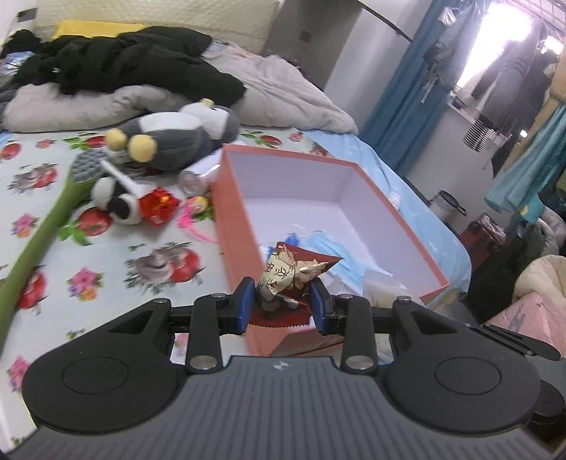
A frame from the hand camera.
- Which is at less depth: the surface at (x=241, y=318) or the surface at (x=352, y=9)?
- the surface at (x=241, y=318)
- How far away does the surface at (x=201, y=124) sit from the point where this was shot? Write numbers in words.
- five hundred twenty-eight millimetres
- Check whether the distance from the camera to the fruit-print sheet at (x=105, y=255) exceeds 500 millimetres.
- no
